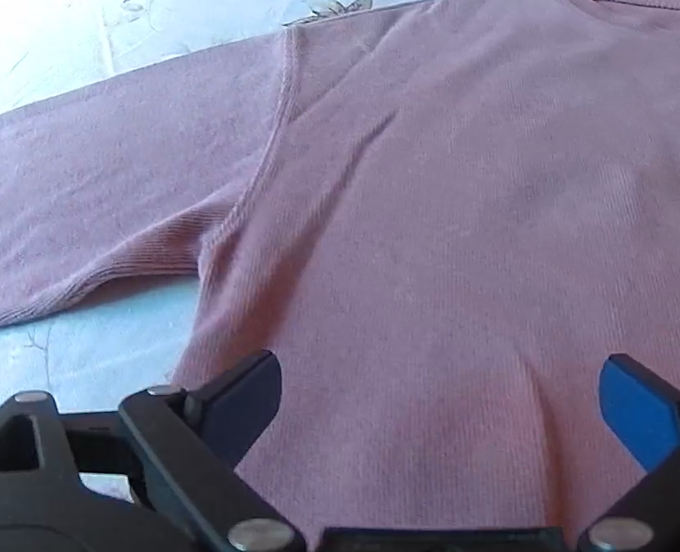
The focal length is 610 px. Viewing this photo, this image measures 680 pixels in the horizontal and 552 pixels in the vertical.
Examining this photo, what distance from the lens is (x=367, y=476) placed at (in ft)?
0.549

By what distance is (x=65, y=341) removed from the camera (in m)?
0.226

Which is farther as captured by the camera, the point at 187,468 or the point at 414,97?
the point at 414,97

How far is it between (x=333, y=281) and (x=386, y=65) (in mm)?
147

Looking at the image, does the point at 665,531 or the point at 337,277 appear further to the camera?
the point at 337,277

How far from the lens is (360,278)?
0.217m

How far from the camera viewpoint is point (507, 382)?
0.179 meters

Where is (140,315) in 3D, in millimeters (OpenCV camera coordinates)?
(-78, 16, 229)

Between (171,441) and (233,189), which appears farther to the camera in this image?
(233,189)

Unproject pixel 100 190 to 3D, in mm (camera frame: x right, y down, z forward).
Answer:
(-118, -39, 281)

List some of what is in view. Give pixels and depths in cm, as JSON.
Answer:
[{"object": "pink sweater", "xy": [541, 169], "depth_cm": 23.9}, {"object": "bed", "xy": [8, 54], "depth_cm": 39.9}]

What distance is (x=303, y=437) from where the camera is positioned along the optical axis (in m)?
0.180

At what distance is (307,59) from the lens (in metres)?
0.323

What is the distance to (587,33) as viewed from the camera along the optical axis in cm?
30.5

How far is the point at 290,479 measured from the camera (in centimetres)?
17.2

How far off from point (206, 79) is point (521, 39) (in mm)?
180

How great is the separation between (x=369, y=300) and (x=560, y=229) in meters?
0.076

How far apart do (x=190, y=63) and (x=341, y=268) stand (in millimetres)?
197
